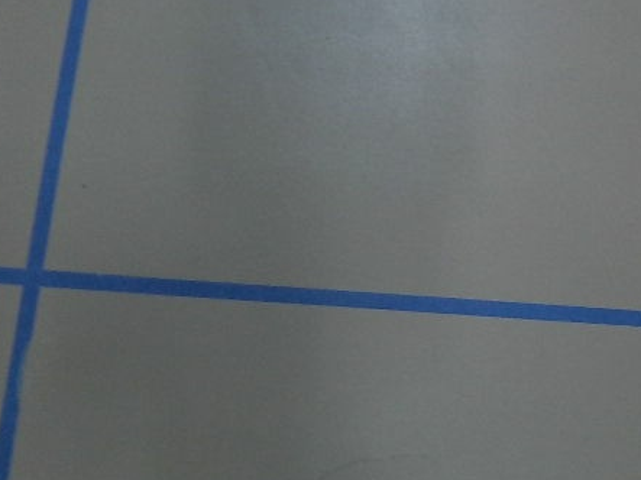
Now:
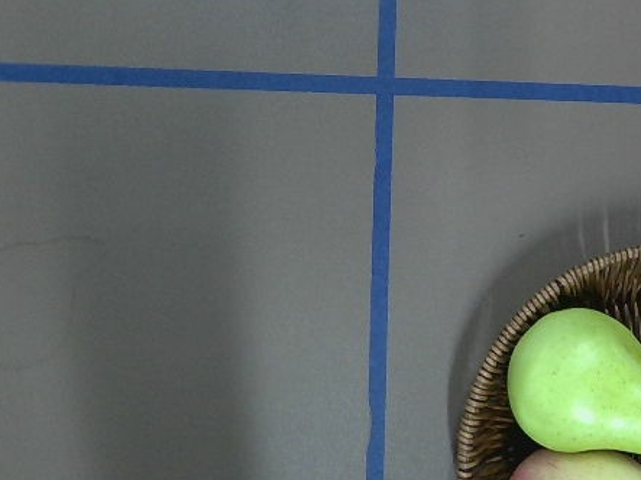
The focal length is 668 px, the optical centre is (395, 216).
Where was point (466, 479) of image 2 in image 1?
out of view
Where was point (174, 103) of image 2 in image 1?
[511, 333]
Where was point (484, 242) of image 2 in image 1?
out of view
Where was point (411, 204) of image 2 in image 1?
out of view
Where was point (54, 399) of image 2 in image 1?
out of view
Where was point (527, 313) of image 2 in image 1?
out of view
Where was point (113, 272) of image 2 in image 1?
out of view
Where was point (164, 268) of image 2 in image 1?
out of view
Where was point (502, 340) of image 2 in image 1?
out of view
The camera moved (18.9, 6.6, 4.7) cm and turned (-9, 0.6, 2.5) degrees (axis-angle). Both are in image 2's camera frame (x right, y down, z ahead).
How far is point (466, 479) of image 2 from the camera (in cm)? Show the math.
In image 1: out of view, so can't triangulate
Estimated depth: about 34.2 cm
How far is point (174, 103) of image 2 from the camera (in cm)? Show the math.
In image 1: (511, 333)
Lens distortion: small
Without the rotation = (511, 333) rotated by (9, -0.6, -2.5) degrees = (505, 222)
Parallax in x = 505 - 174 = 331 px
Pixels from centre = 505 - 395 = 110 px
Depth = (focal length * move right - pixels from centre * move ahead) / parallax = (668 * 18.9 - 110 * 4.7) / 331 = (12625.2 - 517) / 331 = 12108.2 / 331 = 36.6 cm
